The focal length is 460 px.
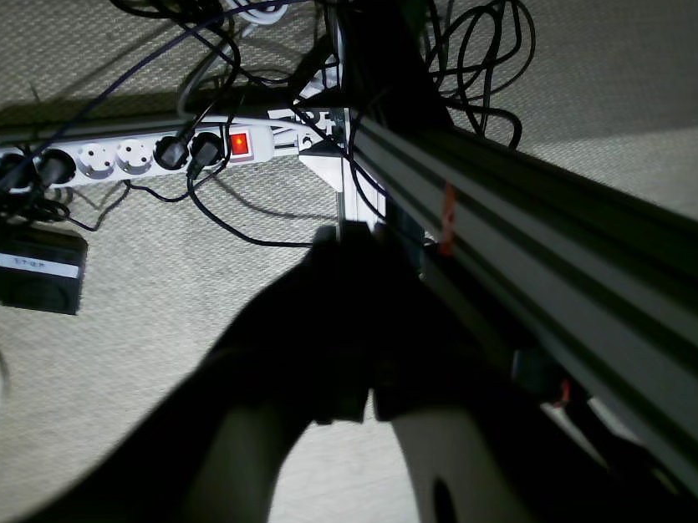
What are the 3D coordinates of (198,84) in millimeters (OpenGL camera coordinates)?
(-177, 208, -535)

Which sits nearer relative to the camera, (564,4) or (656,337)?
(656,337)

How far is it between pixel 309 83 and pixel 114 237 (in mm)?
321

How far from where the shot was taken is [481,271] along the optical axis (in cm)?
25.8

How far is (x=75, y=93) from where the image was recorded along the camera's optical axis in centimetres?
51.6

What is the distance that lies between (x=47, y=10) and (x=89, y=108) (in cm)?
10.2

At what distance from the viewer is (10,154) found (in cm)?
46.5

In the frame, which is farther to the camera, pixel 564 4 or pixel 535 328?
pixel 564 4

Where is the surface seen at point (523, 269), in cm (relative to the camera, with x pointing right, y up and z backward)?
(8.5, -0.4, -22.2)

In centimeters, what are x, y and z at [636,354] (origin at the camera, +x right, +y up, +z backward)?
(10.2, -3.3, -16.0)

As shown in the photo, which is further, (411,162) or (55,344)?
(55,344)

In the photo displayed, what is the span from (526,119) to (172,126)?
51.8cm

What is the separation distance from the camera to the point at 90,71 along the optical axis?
509 millimetres

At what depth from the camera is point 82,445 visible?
74.0 centimetres

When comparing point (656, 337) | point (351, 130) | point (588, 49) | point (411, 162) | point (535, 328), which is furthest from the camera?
point (588, 49)

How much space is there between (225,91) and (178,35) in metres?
0.076

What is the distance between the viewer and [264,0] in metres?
0.500

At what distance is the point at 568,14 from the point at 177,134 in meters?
0.562

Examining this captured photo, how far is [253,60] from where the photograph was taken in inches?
21.16

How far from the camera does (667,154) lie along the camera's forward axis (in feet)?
2.591

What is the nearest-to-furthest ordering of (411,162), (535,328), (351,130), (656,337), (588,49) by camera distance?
1. (656,337)
2. (535,328)
3. (411,162)
4. (351,130)
5. (588,49)

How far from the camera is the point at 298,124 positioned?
0.524 meters

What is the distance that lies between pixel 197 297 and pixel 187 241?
90 mm
